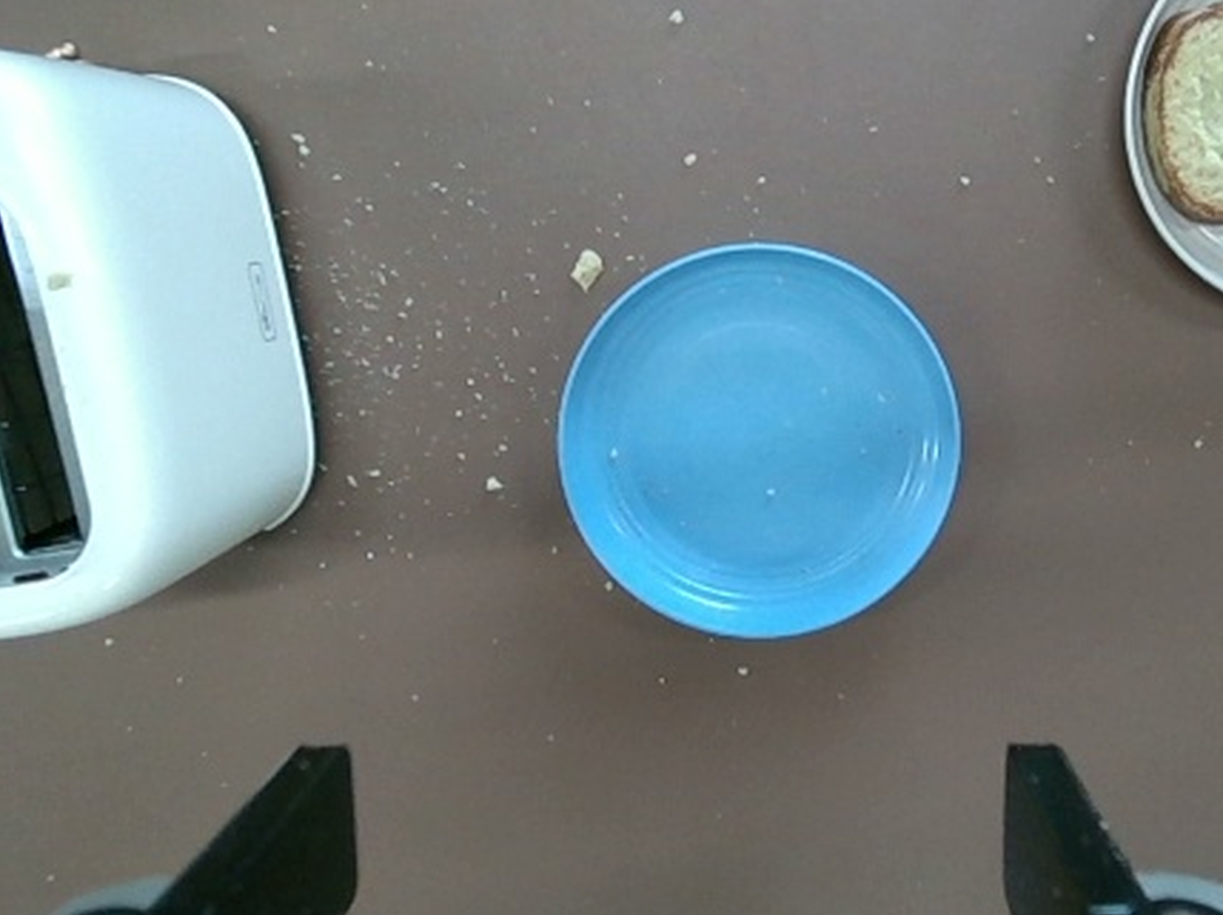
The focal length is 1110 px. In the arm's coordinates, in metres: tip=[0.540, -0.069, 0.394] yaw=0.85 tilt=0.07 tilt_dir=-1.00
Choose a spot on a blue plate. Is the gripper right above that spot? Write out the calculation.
Blue plate: at (759, 411)
Spot straight below the gripper: (749, 353)
Gap right in the picture ~ 0.004 m
Gap up in the picture ~ -0.029 m
Picture right, in the arm's axes = (cos(yaw), sin(yaw)) = (cos(0.85), sin(0.85)) = (0.660, 0.751)
Picture up, in the arm's axes = (-sin(yaw), cos(yaw)) = (-0.751, 0.660)
Move = gap right * picture right + gap up * picture up = 0.004 * (0.660, 0.751) + (-0.029) * (-0.751, 0.660) = (0.024, -0.016) m
Goal = tip + move = (0.540, -0.069) + (0.024, -0.016) = (0.564, -0.085) m
Distance to move = sqrt(0.024**2 + (-0.016)**2) = 0.029 m
Lined up (within 0.02 m)? 0.029 >= 0.02, so no
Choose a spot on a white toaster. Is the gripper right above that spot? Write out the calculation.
White toaster: at (69, 212)
Spot straight below the gripper: (749, 353)
Gap right in the picture ~ -0.241 m
Gap up in the picture ~ 0.079 m
Picture right, in the arm's axes = (cos(yaw), sin(yaw)) = (cos(0.85), sin(0.85)) = (0.660, 0.751)
Picture up, in the arm's axes = (-sin(yaw), cos(yaw)) = (-0.751, 0.660)
Move = gap right * picture right + gap up * picture up = -0.241 * (0.660, 0.751) + 0.079 * (-0.751, 0.660) = (-0.218, -0.129) m
Goal = tip + move = (0.540, -0.069) + (-0.218, -0.129) = (0.322, -0.198) m
Distance to move = sqrt((-0.218)**2 + (-0.129)**2) = 0.253 m
Lined up (within 0.02 m)? 0.253 >= 0.02, so no
